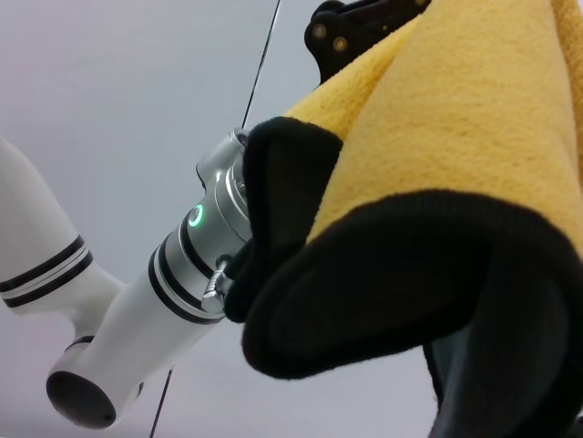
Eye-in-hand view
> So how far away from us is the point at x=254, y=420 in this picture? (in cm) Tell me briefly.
The distance from the camera to the point at x=254, y=420 is 71.6 cm.
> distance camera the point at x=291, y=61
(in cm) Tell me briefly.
From the viewpoint of this photo, the point at x=291, y=61 is 70.3 cm away.
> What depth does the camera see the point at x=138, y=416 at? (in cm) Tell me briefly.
The distance from the camera to the point at x=138, y=416 is 68.2 cm.
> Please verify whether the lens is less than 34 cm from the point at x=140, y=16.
No
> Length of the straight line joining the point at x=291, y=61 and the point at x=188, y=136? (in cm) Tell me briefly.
Going straight from the point at x=291, y=61 to the point at x=188, y=136 covers 16.2 cm.
